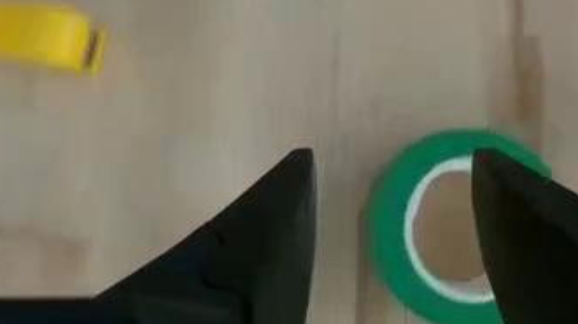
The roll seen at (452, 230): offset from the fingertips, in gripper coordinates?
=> 2.2 centimetres to the right, 5.1 centimetres down, 5.8 centimetres forward.
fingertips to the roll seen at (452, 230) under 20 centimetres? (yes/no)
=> Yes.
